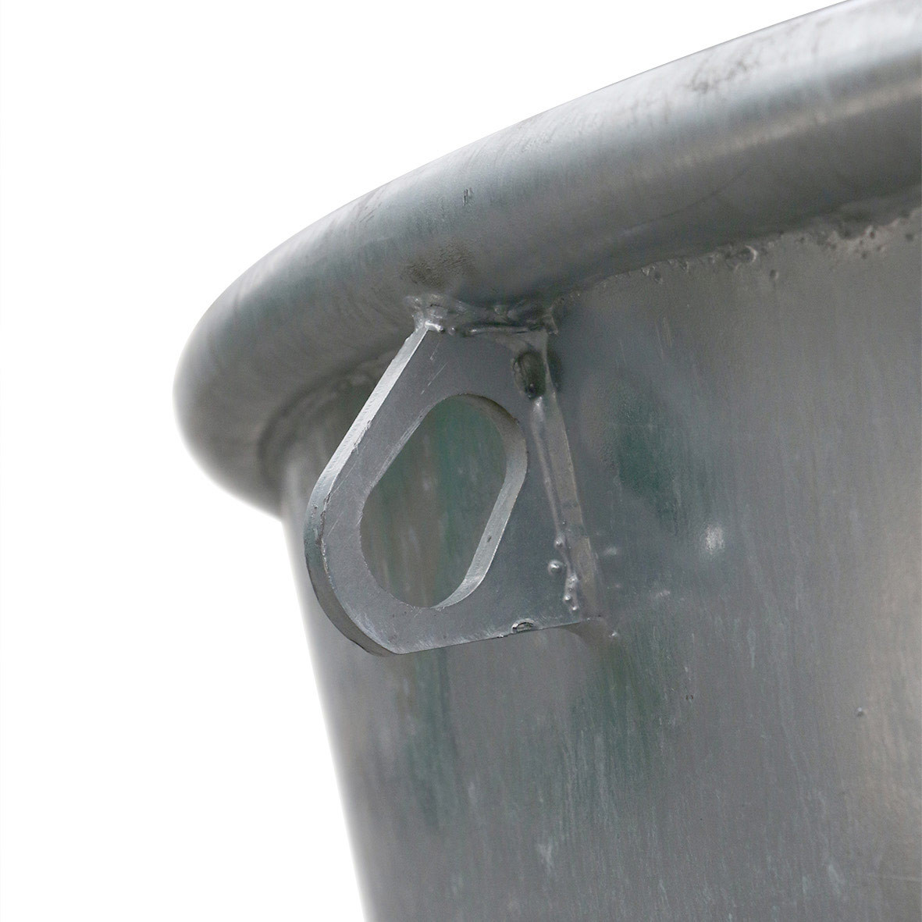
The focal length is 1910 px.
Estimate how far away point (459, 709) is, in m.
0.556
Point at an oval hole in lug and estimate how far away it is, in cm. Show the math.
Pixel: (444, 503)
Edge pixels: (400, 599), (490, 401)
Span in pixels = sqrt((490 - 400)**2 + (599 - 401)**2) = 217 px
Real span ~ 6.3 cm
Distance from the camera = focal length * real span / span in pixels = 1910 * 6.3 / 217 = 55.5 cm
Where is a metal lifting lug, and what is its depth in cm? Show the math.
Pixel: (520, 518)
Edge pixels: (439, 646), (487, 311)
Span in pixels = sqrt((487 - 439)**2 + (646 - 311)**2) = 338 px
Real span ~ 9.1 cm
Distance from the camera = focal length * real span / span in pixels = 1910 * 9.1 / 338 = 51.4 cm
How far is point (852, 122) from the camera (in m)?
0.441
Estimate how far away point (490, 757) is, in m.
0.546
